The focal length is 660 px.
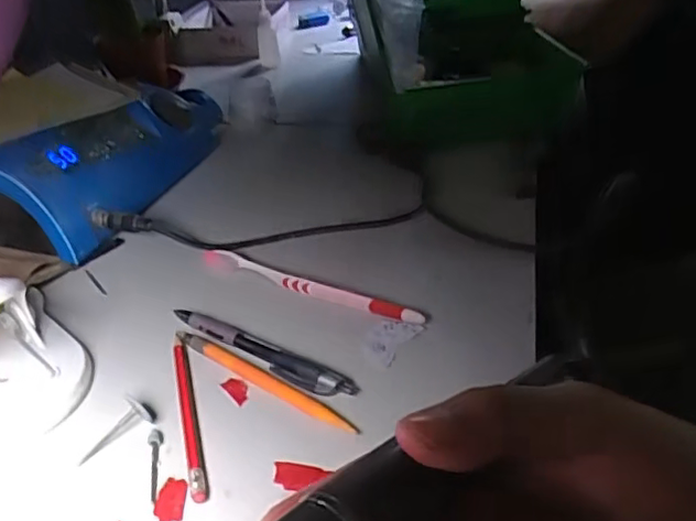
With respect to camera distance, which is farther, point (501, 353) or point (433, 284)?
point (433, 284)

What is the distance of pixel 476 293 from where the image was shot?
17.64 inches

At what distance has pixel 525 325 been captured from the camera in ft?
1.38

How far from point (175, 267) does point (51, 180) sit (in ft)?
0.39

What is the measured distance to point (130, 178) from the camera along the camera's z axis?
56.0 centimetres

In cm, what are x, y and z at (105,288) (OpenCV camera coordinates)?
(-17.9, 2.0, 47.6)

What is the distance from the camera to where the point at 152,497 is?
0.32 m

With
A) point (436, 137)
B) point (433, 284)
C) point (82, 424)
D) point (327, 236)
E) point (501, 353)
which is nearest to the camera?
point (82, 424)

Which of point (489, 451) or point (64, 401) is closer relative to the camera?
point (489, 451)

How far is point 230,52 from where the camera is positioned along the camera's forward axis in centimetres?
98.9

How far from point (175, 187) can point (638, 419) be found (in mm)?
487

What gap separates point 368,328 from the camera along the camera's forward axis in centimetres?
41.8

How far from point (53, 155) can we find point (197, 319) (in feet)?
0.65

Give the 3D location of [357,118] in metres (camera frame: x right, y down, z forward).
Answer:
(0.009, -0.148, 0.697)

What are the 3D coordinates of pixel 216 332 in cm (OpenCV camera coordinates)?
(-8.4, 4.6, 41.6)

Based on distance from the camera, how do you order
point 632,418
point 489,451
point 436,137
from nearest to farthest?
point 489,451 → point 632,418 → point 436,137

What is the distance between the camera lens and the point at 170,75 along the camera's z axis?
884 millimetres

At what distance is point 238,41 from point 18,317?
2.261 ft

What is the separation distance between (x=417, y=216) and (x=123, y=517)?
0.31 m

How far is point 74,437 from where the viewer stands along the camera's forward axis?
0.36 meters

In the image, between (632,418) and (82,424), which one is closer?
(632,418)

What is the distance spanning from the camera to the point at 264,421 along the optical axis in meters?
0.36

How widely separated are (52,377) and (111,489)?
3.63 inches
